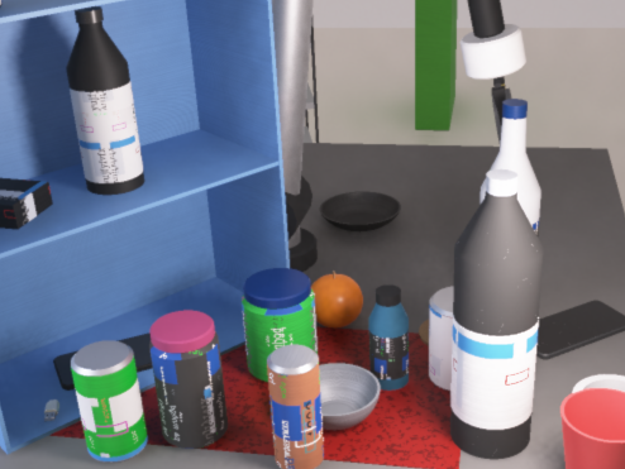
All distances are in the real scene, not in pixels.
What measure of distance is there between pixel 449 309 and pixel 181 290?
0.457 m

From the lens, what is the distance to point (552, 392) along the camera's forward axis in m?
1.090

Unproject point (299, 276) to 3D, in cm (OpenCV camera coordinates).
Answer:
(-1.6, 5.1, 112.9)

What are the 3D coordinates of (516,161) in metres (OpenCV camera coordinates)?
(0.253, -0.090, 1.141)

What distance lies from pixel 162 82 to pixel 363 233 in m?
0.447

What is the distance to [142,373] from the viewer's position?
1.162m

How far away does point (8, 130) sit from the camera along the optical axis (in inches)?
43.87

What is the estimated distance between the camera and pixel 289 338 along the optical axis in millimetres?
1100

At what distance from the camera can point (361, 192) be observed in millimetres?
1597

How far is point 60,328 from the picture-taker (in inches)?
48.89

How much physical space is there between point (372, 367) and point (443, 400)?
0.305 ft

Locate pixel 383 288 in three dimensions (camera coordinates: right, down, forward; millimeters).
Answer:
(84, 64, 1082)

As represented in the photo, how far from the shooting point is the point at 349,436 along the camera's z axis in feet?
3.387

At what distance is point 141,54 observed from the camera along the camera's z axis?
1197 millimetres

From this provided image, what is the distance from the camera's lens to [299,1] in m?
1.232
